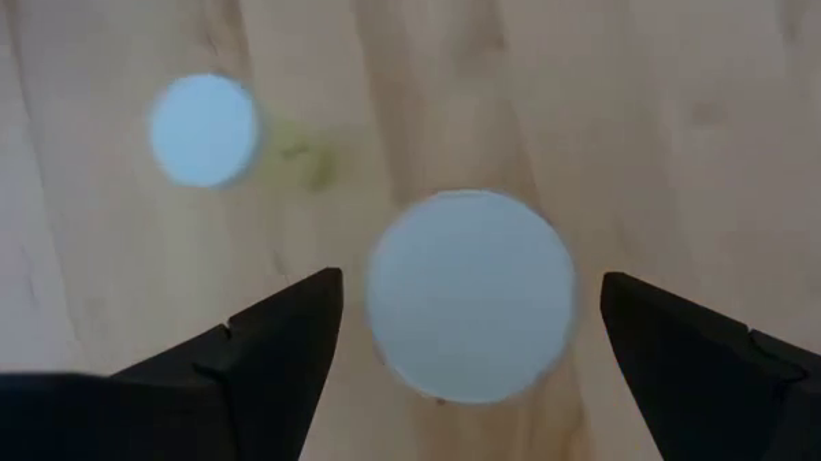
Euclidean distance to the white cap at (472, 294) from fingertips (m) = 0.011
